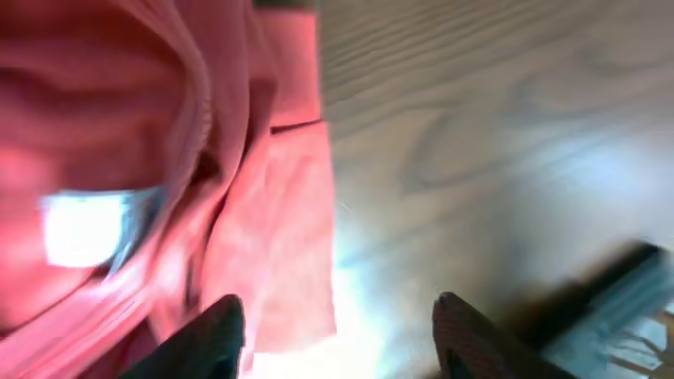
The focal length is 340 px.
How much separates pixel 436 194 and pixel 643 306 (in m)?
0.261

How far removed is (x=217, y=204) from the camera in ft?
0.535

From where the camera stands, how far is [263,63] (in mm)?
168

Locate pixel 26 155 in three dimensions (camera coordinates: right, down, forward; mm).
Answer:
(-132, -15, 143)

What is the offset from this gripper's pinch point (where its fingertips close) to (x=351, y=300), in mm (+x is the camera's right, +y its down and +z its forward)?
(9, 41, 135)

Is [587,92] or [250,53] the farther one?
[587,92]

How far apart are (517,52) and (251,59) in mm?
180

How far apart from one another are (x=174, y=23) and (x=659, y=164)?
412 mm

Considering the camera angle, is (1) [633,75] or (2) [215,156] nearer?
(2) [215,156]

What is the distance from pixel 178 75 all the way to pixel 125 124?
0.033m

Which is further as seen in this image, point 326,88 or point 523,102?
point 523,102

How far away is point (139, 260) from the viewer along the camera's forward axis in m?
0.153

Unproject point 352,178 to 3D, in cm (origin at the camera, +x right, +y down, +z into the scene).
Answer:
(0.8, -0.7, 21.0)

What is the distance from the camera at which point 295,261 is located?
0.627 ft

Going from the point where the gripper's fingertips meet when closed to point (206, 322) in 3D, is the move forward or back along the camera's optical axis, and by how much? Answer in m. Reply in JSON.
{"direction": "back", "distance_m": 0.022}

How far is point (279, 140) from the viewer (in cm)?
17.5

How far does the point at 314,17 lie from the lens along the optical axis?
179mm

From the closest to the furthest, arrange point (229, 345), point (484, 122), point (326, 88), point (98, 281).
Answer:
point (229, 345), point (98, 281), point (326, 88), point (484, 122)

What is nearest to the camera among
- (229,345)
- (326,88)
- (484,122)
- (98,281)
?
(229,345)

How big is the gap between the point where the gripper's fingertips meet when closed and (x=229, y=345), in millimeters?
29

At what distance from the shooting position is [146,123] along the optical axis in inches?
6.22

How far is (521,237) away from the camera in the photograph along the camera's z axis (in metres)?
0.274

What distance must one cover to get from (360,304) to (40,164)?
0.190 m

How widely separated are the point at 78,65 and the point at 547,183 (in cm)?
30.8

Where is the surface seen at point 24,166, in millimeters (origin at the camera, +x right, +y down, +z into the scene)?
(-133, -10, 143)

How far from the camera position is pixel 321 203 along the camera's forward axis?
19.3 centimetres

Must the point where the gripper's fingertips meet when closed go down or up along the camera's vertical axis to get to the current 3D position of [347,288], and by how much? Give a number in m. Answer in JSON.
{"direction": "down", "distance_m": 0.032}
